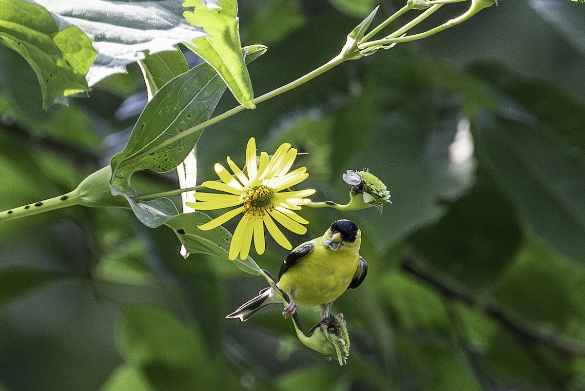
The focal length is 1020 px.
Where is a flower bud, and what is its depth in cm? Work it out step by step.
Pixel: (329, 338)
Edge pixels: (295, 325), (348, 346)
Apparent size = √((348 − 295)² + (346 − 325)²) = 57 px
Real size ≈ 3.9 cm
Depth = focal length × real size ÷ apparent size = 1020 × 3.9 ÷ 57 = 69.8 cm
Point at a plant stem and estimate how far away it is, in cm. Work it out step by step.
Pixel: (255, 101)
Edge pixels: (134, 157), (347, 59)
Apparent size = √((347 − 134)² + (157 − 59)²) = 234 px
Real size ≈ 16.7 cm
Depth = focal length × real size ÷ apparent size = 1020 × 16.7 ÷ 234 = 72.8 cm
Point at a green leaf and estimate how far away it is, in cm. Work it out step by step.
Pixel: (170, 122)
Edge pixels: (112, 190), (255, 45)
Apparent size = √((255 − 112)² + (190 − 45)²) = 204 px
Real size ≈ 15.9 cm
Depth = focal length × real size ÷ apparent size = 1020 × 15.9 ÷ 204 = 79.5 cm
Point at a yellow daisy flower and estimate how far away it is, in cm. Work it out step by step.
Pixel: (258, 198)
Edge pixels: (203, 230), (303, 166)
Apparent size = √((303 − 203)² + (230 − 166)²) = 119 px
Real size ≈ 8.1 cm
Depth = focal length × real size ÷ apparent size = 1020 × 8.1 ÷ 119 = 69.4 cm
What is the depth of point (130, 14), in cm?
79.4
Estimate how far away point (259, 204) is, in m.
0.721
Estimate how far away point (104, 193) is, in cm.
78.7
